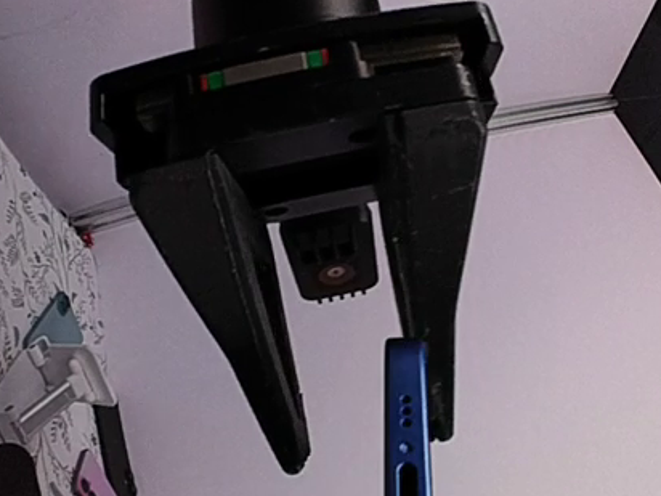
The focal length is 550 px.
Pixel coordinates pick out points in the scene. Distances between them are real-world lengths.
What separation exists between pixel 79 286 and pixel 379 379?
1.397 feet

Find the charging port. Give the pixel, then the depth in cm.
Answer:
(408, 488), 7.9 cm

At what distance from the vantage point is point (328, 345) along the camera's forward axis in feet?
2.404

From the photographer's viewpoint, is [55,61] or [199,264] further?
[55,61]

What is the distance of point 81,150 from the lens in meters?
0.700

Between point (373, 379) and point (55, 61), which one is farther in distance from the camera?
point (373, 379)

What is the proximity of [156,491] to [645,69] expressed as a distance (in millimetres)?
3698

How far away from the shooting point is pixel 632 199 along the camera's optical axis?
2.712 ft

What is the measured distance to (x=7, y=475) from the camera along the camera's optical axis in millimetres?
281

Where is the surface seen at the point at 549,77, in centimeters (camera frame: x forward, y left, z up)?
(82.6, -35.6, 28.7)

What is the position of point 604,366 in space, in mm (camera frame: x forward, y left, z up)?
(699, -388, -170)

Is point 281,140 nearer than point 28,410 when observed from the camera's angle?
Yes

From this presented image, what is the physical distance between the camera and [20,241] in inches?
21.37

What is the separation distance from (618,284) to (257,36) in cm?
79.5

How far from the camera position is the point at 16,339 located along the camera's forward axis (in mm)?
479

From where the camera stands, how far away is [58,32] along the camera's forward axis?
53.4 cm

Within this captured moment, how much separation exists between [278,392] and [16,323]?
484 millimetres

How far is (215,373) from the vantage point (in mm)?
717
